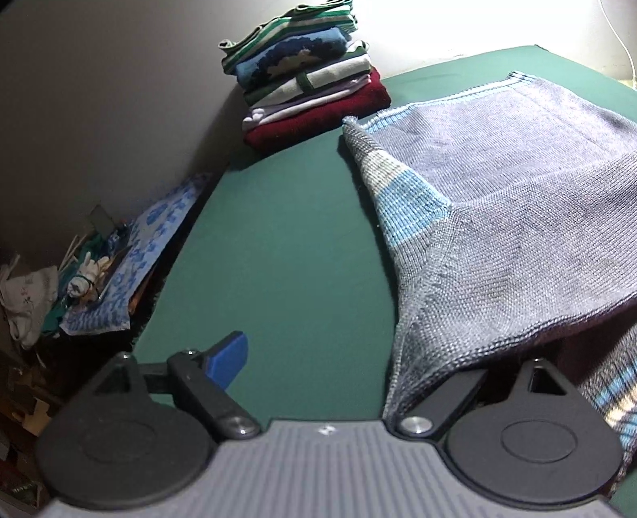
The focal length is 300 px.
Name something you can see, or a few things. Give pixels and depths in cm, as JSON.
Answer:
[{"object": "grey knitted sweater", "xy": [523, 205], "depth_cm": 14.9}, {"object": "blue patterned cloth", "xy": [130, 270], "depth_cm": 50.3}]

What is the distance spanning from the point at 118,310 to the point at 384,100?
0.565 metres

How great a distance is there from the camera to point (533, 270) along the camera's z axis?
12.0 centimetres

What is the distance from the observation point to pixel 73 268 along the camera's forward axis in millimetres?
732

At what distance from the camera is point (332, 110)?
0.460 m

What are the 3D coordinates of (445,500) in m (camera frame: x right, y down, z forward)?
(0.022, 0.043, 0.037)

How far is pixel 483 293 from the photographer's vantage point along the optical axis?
12.8cm

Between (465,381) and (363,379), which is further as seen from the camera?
(363,379)

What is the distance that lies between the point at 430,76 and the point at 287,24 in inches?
11.91

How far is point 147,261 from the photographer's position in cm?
50.1

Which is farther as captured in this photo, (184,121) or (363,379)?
(184,121)

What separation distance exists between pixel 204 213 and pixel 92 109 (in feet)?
2.003

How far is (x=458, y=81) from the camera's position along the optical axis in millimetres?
429

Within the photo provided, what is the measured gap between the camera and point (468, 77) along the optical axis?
43.1 centimetres

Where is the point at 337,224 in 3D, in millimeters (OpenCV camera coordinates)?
(18, -32, 287)

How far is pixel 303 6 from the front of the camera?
36.4 centimetres

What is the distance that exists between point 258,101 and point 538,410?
54.0cm

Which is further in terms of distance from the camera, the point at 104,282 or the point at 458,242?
the point at 104,282
